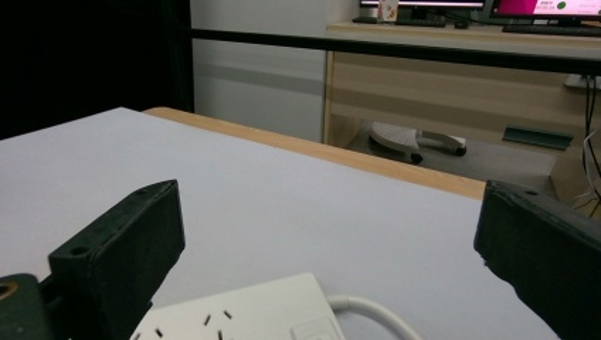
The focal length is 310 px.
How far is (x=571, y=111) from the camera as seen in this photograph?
1140 millimetres

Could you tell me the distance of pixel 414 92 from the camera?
1.364 metres

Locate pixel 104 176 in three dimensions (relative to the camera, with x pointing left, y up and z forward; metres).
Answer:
(0.265, -0.009, 0.415)

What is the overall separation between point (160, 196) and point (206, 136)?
48.5 centimetres

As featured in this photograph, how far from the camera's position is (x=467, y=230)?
33.2 cm

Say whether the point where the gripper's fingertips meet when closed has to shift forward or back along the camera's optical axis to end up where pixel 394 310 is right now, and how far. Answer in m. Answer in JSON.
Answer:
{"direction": "forward", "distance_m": 0.130}

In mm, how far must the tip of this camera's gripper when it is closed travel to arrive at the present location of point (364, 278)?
187

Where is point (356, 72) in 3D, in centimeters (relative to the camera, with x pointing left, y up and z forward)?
(-26.3, 45.1, 143.3)

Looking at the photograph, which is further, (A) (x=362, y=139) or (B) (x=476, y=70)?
(A) (x=362, y=139)

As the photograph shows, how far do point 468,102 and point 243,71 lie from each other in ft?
3.581

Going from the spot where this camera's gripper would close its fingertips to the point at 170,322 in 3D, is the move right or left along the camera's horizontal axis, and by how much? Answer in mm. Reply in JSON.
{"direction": "left", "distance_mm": 94}

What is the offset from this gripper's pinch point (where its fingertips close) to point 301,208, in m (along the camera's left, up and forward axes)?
(0.007, -0.039, 0.248)

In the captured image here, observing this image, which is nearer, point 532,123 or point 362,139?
point 532,123

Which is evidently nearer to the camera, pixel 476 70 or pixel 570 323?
pixel 570 323

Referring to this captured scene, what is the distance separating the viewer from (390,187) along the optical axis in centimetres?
40.7

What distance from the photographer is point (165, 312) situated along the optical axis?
0.209m

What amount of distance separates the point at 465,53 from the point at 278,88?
903mm

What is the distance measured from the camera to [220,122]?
642 mm

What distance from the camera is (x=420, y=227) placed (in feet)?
1.100

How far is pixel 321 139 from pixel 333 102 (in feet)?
0.672

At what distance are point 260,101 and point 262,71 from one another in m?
0.158

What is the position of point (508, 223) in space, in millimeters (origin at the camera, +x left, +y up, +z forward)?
(-52, -13, 77)

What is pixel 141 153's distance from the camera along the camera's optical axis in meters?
0.478

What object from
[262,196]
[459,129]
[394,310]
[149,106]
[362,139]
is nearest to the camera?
[394,310]

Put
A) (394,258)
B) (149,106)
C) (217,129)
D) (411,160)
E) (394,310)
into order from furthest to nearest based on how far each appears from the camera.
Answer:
(411,160)
(149,106)
(217,129)
(394,258)
(394,310)

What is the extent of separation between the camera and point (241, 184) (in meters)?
0.403

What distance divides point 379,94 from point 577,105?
731 millimetres
